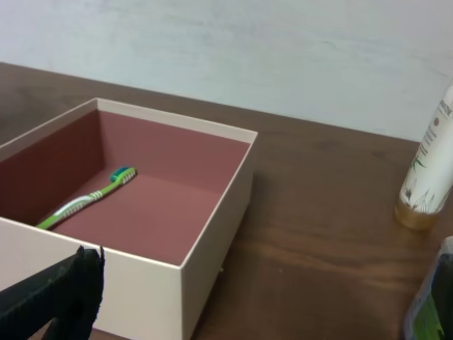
To center the gripper on the tube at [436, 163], go left or right? Right.
State the distance between the gripper fingertips and the toothbrush. Round it. Roughly 13 in.
Along the gripper's forward direction, how far do the fingertips have left to the tube? Round it. Roughly 9 in.
